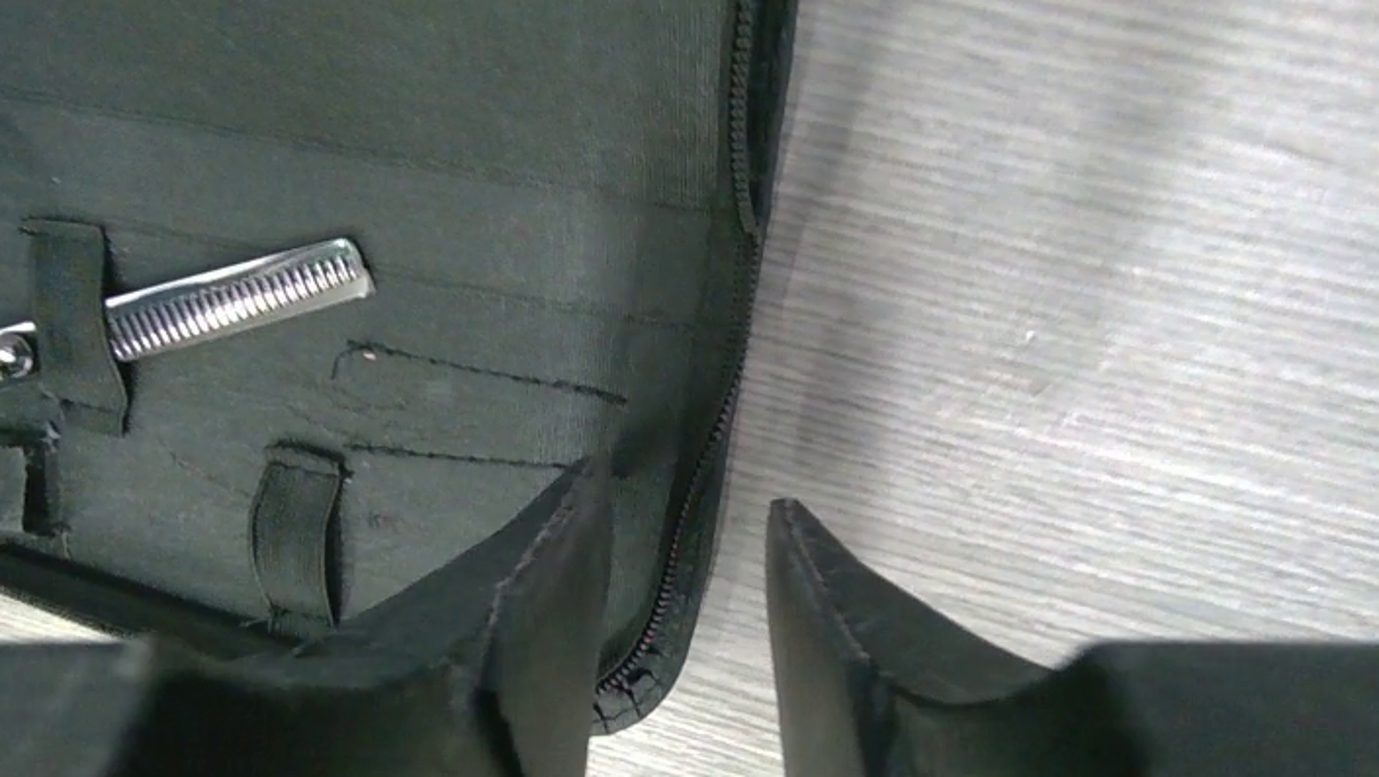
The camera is 148 mm above the table.
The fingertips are 16 mm off the table.
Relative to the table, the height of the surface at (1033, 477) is 0 mm.
